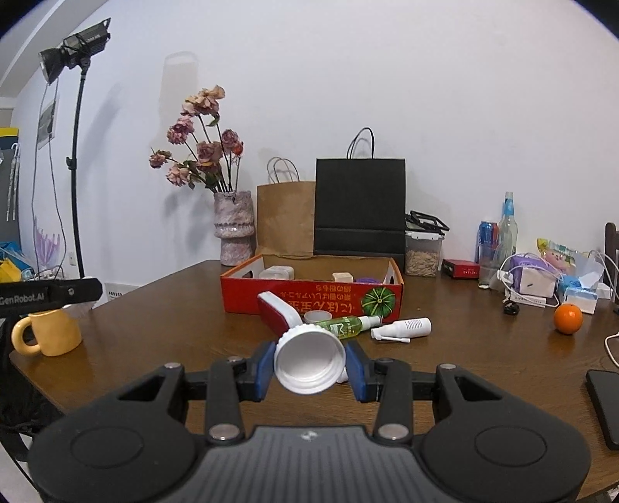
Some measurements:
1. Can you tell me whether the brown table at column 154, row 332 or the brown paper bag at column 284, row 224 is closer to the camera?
brown table
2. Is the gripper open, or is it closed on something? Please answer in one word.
Closed
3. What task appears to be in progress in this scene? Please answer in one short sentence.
The robot appears to be picking up or moving a round white object with a ridged edge at the table.
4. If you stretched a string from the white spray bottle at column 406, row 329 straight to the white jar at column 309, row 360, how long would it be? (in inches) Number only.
12.1
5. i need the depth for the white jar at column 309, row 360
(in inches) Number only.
5.7
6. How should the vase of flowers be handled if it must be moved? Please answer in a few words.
Gently, keeping it upright.
